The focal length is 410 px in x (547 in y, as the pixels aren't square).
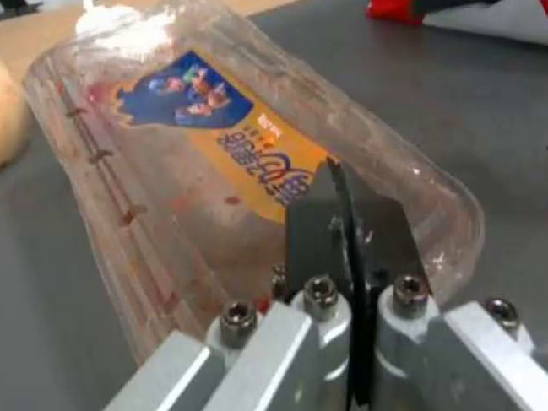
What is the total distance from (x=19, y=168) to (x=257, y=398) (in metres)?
0.24

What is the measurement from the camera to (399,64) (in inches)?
12.50

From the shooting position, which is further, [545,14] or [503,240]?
[545,14]

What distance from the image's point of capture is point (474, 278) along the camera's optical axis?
15.9 cm

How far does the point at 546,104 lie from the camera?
0.826ft

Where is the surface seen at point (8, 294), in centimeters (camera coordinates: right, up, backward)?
(-11.0, -2.8, -17.6)

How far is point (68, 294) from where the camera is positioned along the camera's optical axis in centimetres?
17.2

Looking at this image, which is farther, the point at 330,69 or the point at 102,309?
the point at 330,69

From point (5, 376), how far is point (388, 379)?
13.3 centimetres

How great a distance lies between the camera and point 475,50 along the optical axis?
32.9 centimetres

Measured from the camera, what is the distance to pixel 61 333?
159 millimetres

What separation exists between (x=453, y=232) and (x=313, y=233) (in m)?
0.10

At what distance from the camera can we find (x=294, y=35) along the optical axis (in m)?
0.39

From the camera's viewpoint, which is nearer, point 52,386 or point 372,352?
point 372,352

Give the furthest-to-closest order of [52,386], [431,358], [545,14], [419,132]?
[545,14] → [419,132] → [52,386] → [431,358]

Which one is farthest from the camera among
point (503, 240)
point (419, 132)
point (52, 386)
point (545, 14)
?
point (545, 14)

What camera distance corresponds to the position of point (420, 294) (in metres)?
0.09

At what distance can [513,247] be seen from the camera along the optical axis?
0.546ft

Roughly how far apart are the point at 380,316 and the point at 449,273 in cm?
9.3

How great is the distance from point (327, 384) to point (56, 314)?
0.405 feet

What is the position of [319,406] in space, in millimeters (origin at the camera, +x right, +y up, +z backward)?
(10, -33, -90)

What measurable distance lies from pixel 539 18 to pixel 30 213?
35.9 centimetres

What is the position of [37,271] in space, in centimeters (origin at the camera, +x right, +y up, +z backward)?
(-10.3, -2.1, -18.4)
